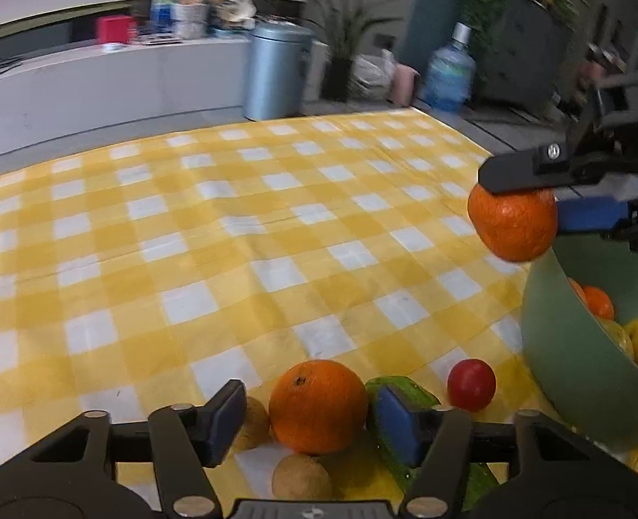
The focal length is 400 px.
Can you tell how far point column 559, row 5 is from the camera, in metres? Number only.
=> 2.345
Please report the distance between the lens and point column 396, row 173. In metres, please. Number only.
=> 0.406
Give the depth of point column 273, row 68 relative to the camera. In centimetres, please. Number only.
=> 136.3
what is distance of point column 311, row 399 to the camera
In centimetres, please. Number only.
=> 14.6
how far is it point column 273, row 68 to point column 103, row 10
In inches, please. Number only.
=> 30.9
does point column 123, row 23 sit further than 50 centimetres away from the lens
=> Yes.
